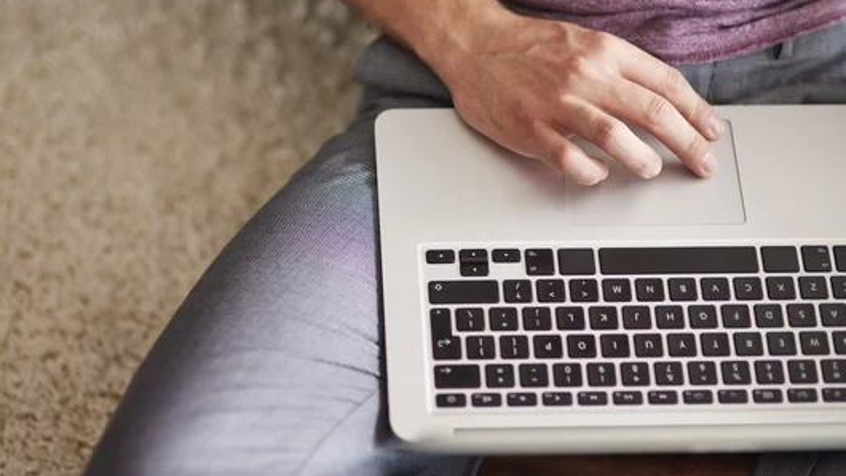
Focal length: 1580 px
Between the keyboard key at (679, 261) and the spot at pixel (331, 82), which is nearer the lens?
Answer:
The keyboard key at (679, 261)
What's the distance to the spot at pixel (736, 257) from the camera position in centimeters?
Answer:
92.7 cm
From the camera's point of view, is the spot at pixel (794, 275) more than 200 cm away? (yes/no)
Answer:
No
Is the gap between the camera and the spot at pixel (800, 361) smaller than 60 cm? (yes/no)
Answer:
No
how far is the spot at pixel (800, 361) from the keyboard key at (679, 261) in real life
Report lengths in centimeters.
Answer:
8.9 cm
